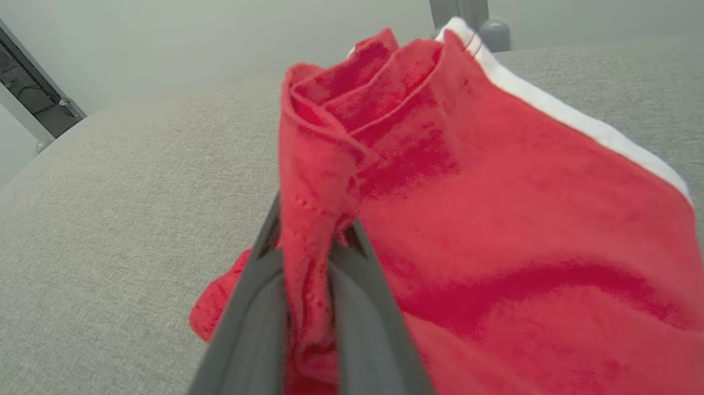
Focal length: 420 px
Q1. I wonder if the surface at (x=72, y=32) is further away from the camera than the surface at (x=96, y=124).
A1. yes

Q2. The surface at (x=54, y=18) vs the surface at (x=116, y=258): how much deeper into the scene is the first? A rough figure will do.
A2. approx. 534 millimeters

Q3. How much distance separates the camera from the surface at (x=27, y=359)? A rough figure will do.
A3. approx. 244 millimeters

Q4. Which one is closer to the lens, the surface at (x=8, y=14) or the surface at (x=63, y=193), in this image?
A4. the surface at (x=63, y=193)

